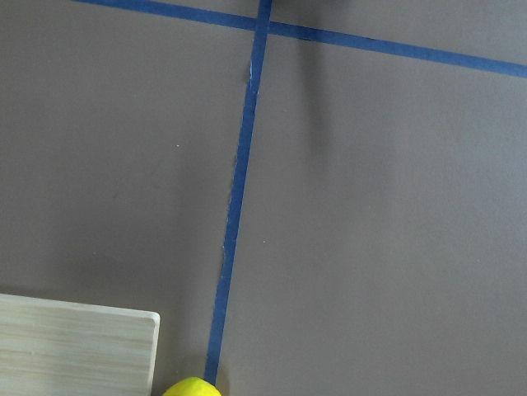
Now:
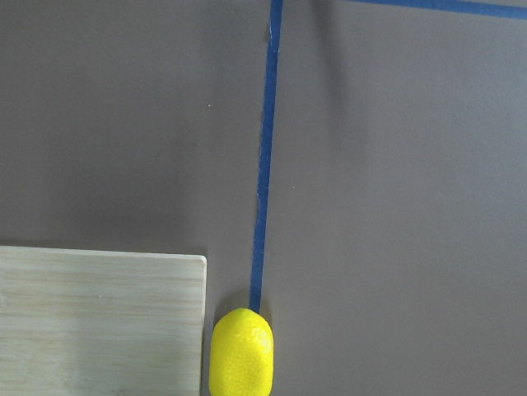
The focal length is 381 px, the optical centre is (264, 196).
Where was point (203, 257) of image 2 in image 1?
[157, 315]
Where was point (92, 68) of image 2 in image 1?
[52, 96]
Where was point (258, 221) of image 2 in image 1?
[221, 277]
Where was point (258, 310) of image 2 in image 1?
[214, 380]
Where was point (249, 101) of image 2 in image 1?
[221, 143]
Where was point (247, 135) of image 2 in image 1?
[217, 181]
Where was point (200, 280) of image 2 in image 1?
[149, 341]
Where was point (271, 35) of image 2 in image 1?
[251, 75]
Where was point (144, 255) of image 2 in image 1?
[88, 308]
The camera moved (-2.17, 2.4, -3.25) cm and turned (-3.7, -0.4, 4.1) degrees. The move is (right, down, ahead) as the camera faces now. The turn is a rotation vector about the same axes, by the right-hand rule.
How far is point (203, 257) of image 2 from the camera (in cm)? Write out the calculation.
Match in image 1: (157, 315)
Lens distortion: small
With the camera's turn undone = (157, 315) rotated by (3.7, 0.4, -4.1) degrees = (170, 295)
Parallax in y = 295 - 257 = 38 px
Pixels from centre = 295 - 196 = 99 px
Depth = (focal length * move down - pixels from centre * move ahead) / parallax = (381 * 2.4 - 99 * (-3.25)) / 38 = (914.4 - (-321.75)) / 38 = 1236.15 / 38 = 32.5 cm
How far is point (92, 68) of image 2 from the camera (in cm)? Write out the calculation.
Match in image 1: (52, 96)
Lens distortion: small
With the camera's turn undone = (52, 96) rotated by (3.7, 0.4, -4.1) degrees = (44, 85)
Parallax in x = 44 - 92 = -48 px
Pixels from centre = 44 - 264 = -220 px
Depth = (focal length * move right - pixels from centre * move ahead) / parallax = (381 * (-2.17) - (-220) * (-3.25)) / (-48) = (-826.77 - 715) / (-48) = -1541.77 / (-48) = 32.1 cm
